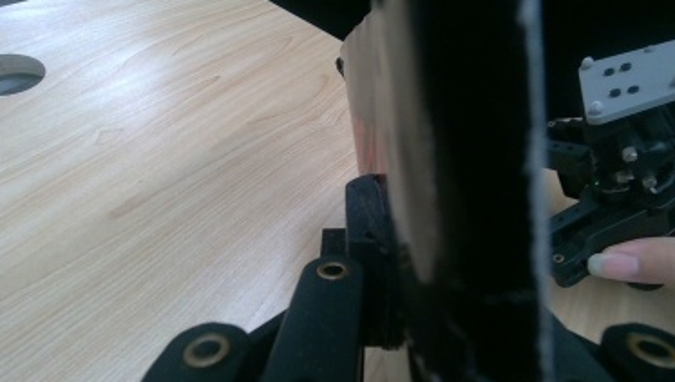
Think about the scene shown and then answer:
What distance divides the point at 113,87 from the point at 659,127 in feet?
1.142

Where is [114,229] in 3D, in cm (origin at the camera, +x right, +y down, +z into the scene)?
(-12.9, 2.2, 22.9)

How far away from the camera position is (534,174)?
1.81 inches

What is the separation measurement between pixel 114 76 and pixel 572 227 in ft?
1.111

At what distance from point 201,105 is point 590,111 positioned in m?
0.259

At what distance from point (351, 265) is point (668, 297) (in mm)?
303

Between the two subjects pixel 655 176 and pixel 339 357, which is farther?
pixel 655 176

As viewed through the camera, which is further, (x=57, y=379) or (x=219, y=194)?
(x=219, y=194)

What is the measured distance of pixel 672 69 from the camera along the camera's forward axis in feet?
0.584

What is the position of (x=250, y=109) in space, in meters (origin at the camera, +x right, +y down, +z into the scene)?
(-0.069, -0.065, 0.315)

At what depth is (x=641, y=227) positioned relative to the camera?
0.200 metres

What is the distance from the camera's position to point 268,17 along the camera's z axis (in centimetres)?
40.7

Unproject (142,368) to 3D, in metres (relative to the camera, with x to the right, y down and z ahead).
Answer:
(-0.092, 0.084, 0.187)

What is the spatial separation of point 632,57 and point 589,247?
0.101m

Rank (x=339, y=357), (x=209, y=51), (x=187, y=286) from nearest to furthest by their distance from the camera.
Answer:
(x=339, y=357)
(x=187, y=286)
(x=209, y=51)

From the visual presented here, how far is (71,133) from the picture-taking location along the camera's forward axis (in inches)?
10.51

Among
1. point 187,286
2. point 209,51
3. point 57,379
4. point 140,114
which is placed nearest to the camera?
point 57,379

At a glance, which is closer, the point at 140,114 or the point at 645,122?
the point at 645,122

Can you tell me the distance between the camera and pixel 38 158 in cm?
24.9

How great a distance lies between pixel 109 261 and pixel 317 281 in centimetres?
18.9

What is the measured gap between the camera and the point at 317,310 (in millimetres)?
66

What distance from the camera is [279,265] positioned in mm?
233

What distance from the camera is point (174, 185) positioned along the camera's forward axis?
0.255m
